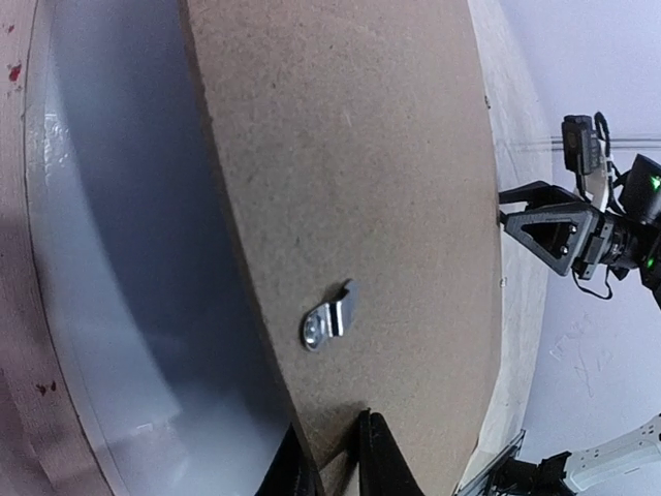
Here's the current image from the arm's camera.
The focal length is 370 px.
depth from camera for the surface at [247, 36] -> 2.5 in
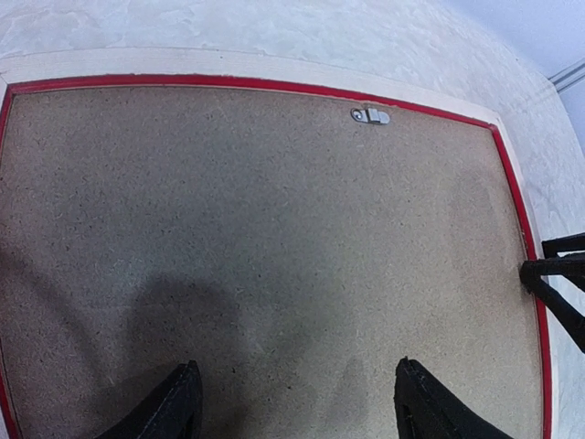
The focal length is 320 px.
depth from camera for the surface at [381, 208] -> 5.9 in
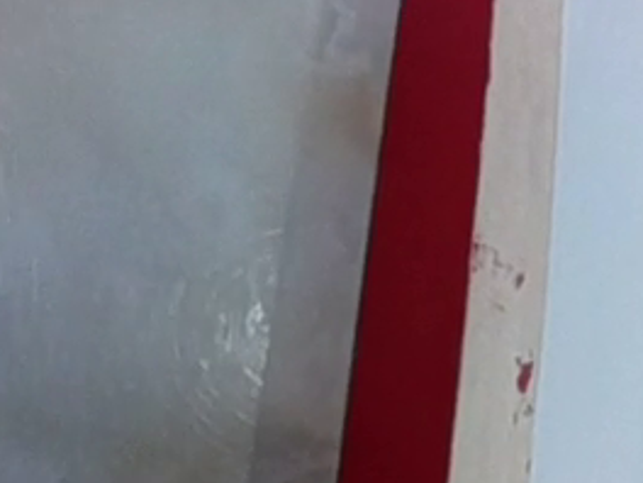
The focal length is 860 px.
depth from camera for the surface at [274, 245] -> 4.2 in
